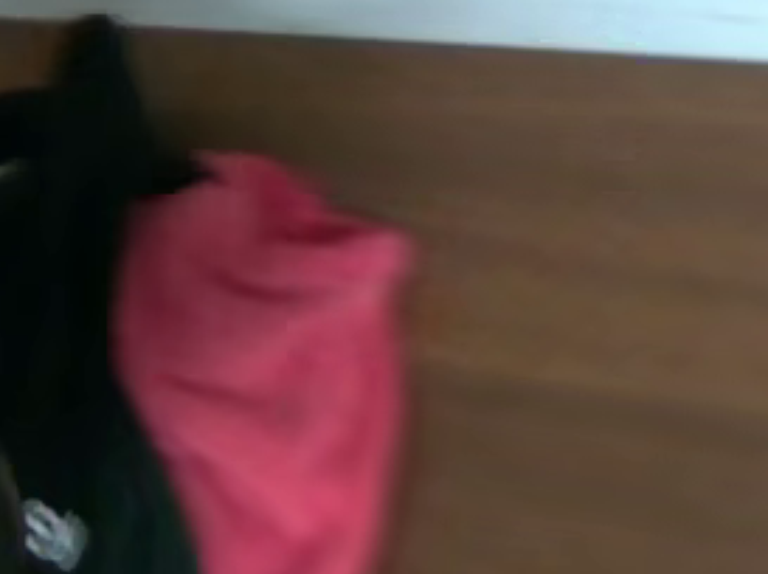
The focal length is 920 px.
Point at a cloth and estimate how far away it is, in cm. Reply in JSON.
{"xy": [257, 291], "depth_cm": 30.7}
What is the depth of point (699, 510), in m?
0.291
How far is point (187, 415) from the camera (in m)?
0.284
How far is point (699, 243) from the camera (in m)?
0.341
